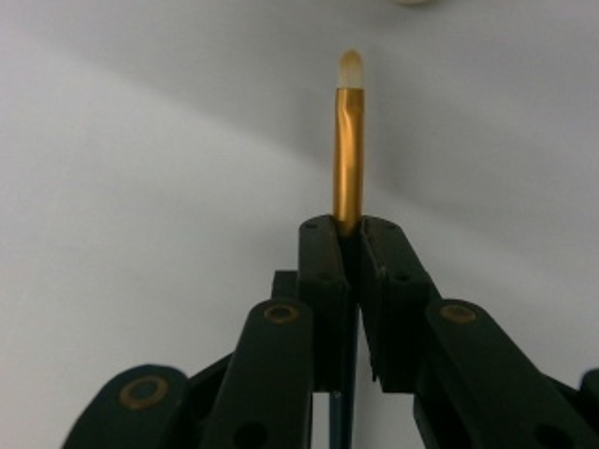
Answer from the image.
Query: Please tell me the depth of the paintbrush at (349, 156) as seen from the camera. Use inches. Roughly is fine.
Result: Around 3 inches.
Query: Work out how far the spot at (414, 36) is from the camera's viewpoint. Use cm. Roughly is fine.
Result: Around 11 centimeters.
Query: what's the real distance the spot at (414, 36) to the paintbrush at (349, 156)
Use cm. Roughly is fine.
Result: Around 5 centimeters.
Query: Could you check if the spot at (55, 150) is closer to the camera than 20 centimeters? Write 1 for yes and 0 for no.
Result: 1
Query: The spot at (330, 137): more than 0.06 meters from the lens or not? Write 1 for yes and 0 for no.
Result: 1
